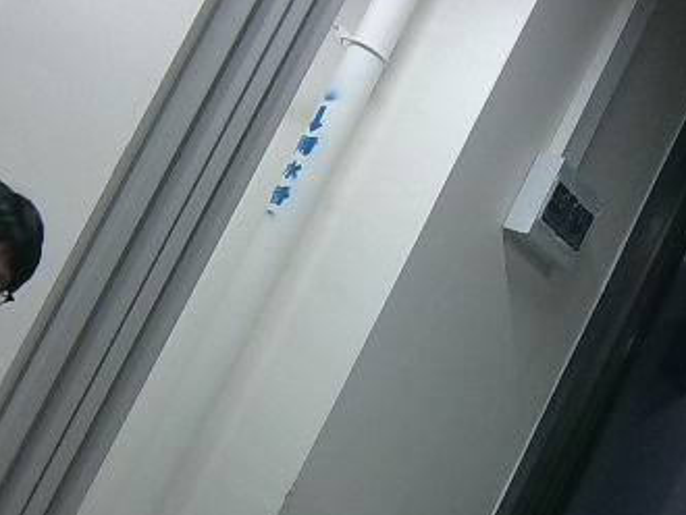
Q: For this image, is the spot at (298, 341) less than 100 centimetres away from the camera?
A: No.
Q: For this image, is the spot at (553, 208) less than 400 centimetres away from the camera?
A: Yes.
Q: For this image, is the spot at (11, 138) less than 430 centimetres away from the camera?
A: Yes.
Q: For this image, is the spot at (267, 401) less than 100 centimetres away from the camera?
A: No.
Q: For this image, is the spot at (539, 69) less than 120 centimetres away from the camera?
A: No.
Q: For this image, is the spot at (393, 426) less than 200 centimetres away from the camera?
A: No.
